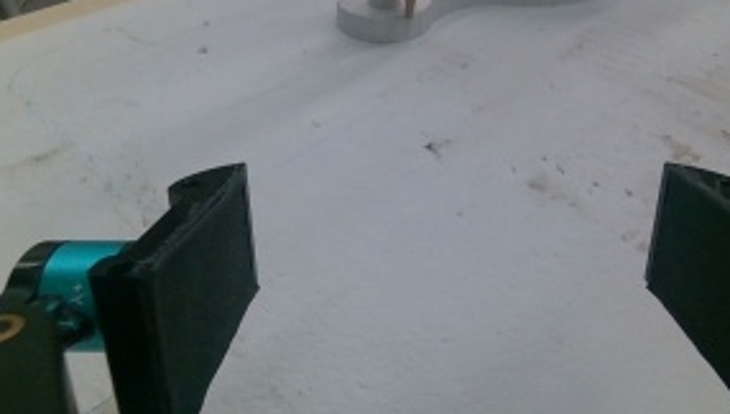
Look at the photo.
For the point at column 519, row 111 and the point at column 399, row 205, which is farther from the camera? The point at column 519, row 111
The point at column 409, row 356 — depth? 18 cm
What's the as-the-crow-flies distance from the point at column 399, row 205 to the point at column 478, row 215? 3 cm
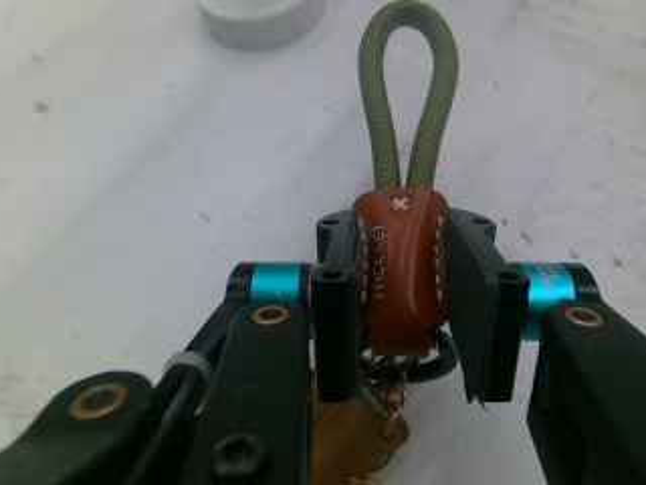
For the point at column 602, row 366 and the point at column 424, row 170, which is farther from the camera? The point at column 424, row 170
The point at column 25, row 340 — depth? 16 cm
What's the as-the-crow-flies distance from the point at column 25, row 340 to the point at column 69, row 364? 2 cm
